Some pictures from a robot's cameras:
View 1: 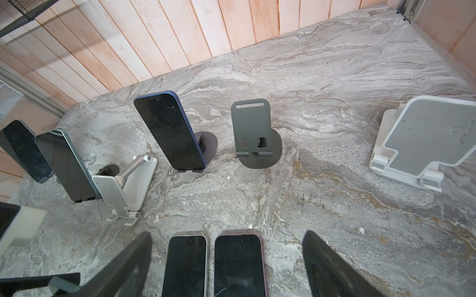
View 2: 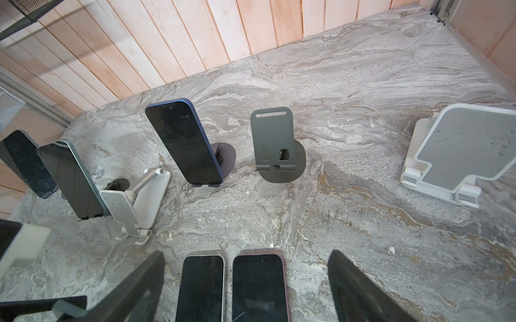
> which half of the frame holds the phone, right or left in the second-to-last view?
left
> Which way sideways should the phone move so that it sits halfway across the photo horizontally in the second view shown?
right
